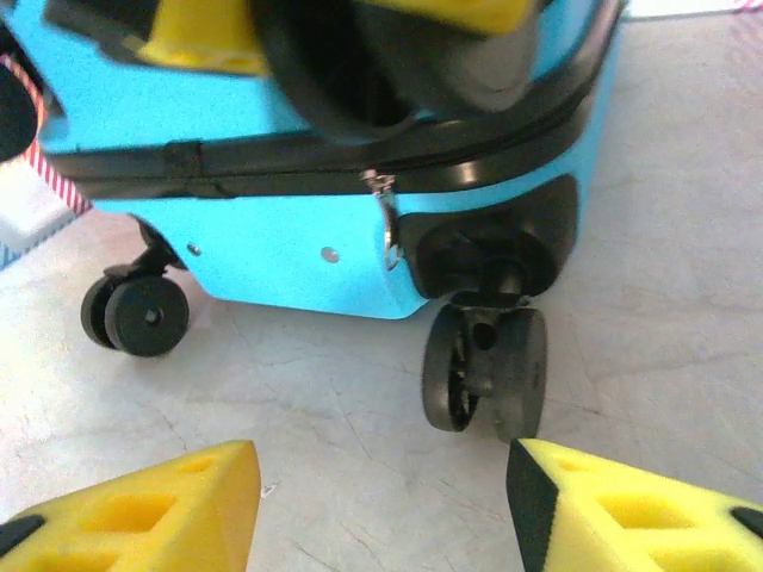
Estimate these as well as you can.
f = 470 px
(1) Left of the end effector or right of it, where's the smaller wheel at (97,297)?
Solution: Left
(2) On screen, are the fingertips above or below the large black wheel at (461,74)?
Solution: Below
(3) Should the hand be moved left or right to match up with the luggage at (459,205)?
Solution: Right
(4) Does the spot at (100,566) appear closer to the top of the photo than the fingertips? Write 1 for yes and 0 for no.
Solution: 0
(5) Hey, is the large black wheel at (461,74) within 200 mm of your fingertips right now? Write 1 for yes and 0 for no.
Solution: 1
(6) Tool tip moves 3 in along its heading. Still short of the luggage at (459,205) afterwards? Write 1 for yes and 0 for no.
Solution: 1
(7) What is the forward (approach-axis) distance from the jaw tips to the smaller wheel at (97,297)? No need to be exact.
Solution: Roughly 8 in
